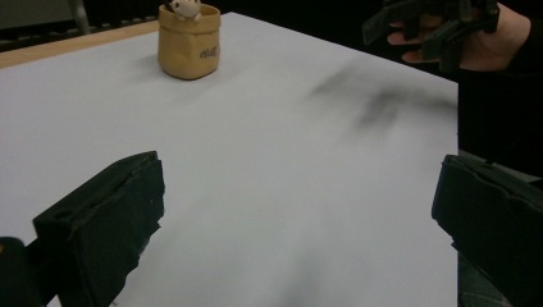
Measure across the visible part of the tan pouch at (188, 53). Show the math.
True size ≈ 6.9 cm
Endpoints: (188, 19), (188, 78)
Size in the image = 78 - 19 = 59 px
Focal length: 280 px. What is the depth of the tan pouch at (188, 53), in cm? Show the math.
Depth = focal length * true size / size in the image = 280 * 6.9 / 59 = 32.7 cm
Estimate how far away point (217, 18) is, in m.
0.348
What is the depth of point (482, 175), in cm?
7.3
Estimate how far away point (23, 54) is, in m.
0.396
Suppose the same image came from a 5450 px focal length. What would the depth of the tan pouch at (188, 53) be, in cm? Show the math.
Depth = focal length * true size / size in the image = 5450 * 6.9 / 59 = 637.4 cm
